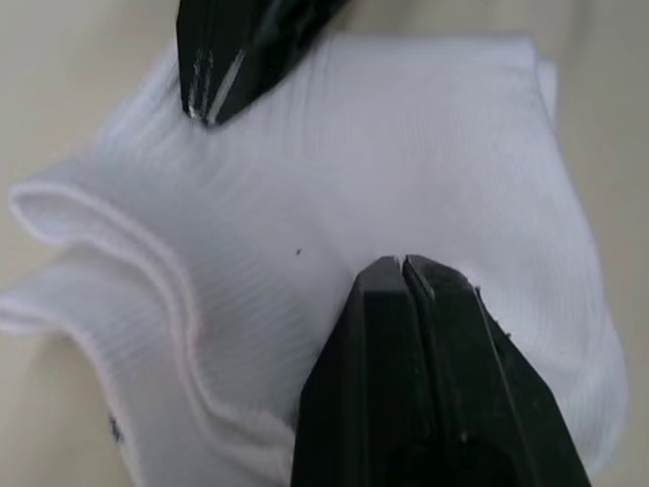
### Please tell me the depth of the surface at (237,268) as seen from the camera.
Around 0.090m

### So which is further, the surface at (427,250) or the surface at (218,355)?
The surface at (427,250)

### Okay, the surface at (84,314) versus the surface at (367,98): which one's closer to the camera?
The surface at (84,314)

### Compare the white socks seen at (369,209) with the surface at (250,374): which one is closer to the camera?
The surface at (250,374)

### How far away from the viewer does the surface at (329,345) sit?
Around 0.069m

### Distance between the white socks seen at (369,209) and the surface at (84,314) please
Around 0.053m

### What's the length of the vector from the surface at (237,268) to the surface at (250,374)?
Around 0.019m

### How far from the surface at (218,355) is the surface at (329,345)?
Around 0.019m

